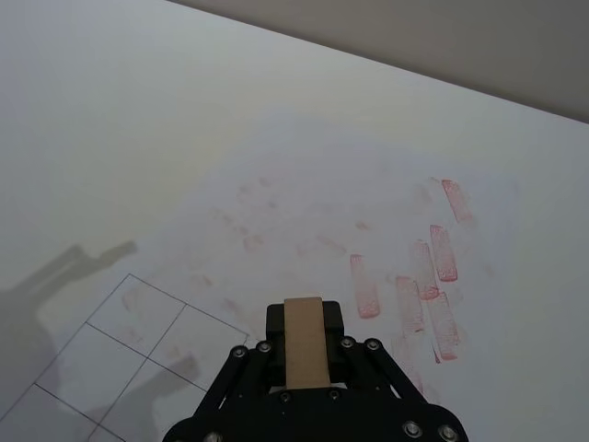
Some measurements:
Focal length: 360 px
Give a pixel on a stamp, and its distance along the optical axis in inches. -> (306, 342), 6 inches
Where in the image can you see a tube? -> not in frame
